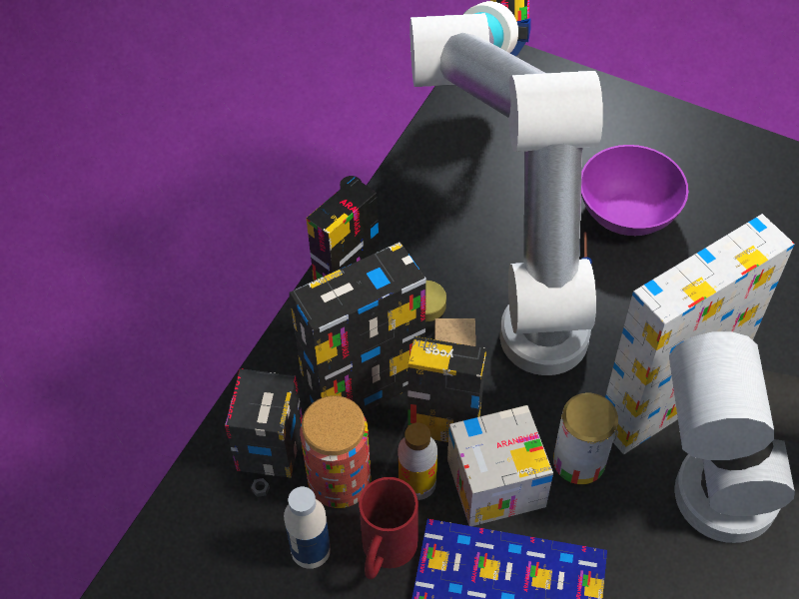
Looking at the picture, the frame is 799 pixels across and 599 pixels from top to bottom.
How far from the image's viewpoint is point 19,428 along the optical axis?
230.5 centimetres

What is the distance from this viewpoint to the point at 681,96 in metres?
2.772

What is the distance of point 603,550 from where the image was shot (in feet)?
4.756

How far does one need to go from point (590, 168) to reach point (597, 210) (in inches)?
2.40

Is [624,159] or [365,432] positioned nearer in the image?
[365,432]

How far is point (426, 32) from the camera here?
1569 mm

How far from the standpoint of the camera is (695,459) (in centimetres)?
149.4

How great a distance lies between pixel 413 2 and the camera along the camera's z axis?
9.696ft

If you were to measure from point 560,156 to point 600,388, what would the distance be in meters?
0.336

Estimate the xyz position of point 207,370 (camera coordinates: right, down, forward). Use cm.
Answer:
(-37.6, 14.0, 237.3)

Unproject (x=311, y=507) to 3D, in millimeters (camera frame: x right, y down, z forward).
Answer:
(-98, 231, 1344)

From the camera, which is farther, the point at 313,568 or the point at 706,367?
the point at 313,568

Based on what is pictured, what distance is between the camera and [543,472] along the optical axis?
1418 millimetres

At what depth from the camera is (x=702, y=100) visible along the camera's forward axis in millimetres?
2765

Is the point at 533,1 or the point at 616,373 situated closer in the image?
the point at 616,373

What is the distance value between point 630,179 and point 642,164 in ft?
0.091

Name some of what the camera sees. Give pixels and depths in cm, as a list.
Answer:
- bottle [418, 460]: 142.4 cm

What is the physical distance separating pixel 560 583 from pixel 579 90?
0.576 metres
